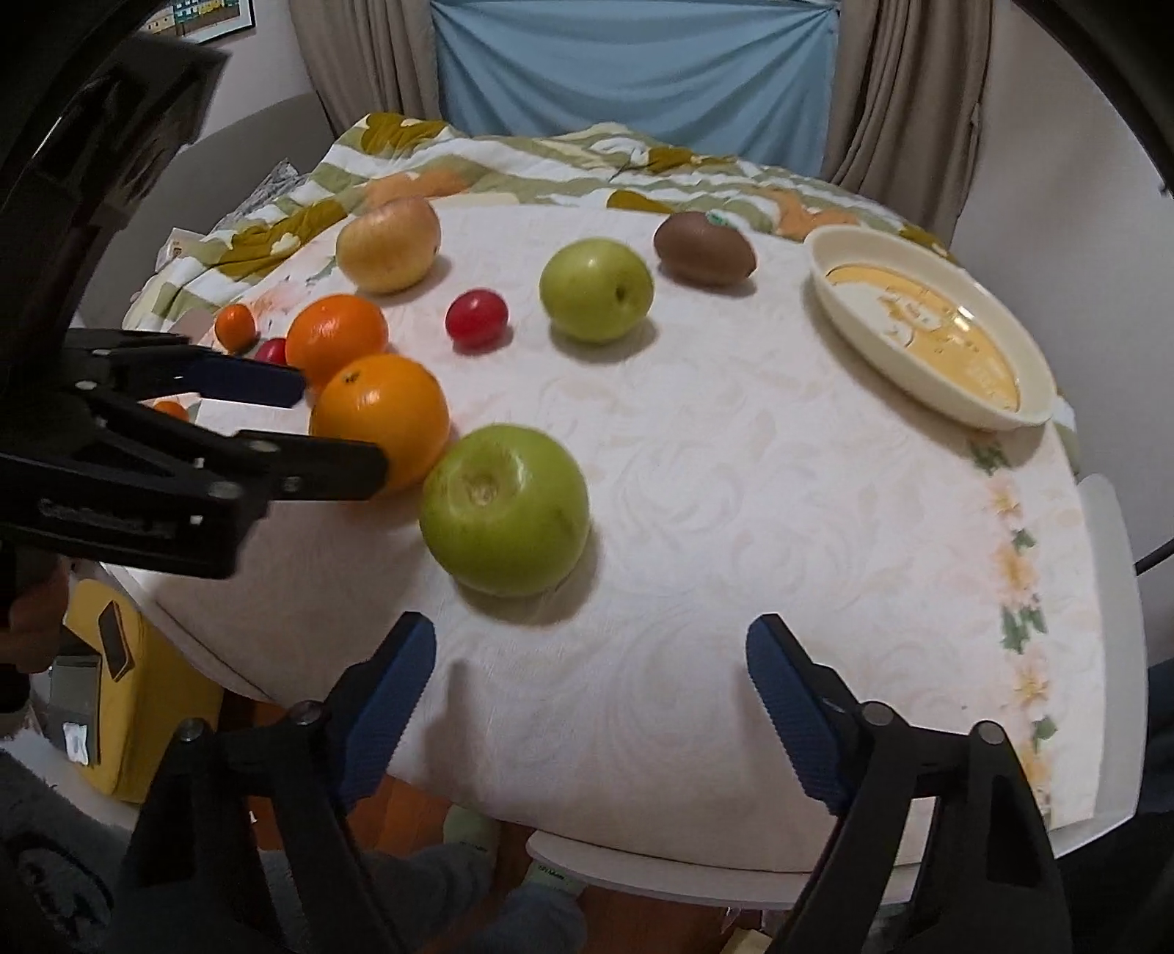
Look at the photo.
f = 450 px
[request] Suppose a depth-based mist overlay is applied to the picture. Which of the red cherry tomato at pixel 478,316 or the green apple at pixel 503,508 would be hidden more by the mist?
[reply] the red cherry tomato
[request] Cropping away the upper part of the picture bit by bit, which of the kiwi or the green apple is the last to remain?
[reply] the green apple
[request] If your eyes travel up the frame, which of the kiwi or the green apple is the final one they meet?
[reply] the kiwi
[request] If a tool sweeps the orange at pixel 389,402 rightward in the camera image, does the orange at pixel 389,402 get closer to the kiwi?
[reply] yes
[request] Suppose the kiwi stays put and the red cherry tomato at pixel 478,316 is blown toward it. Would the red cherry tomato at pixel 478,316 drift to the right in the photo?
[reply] yes
